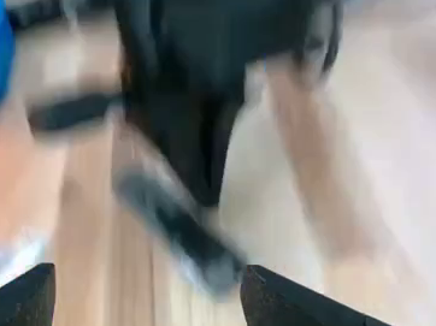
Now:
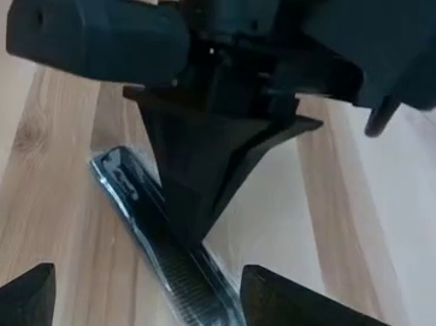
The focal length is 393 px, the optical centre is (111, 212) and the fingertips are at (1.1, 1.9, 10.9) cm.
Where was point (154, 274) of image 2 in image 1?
[167, 251]
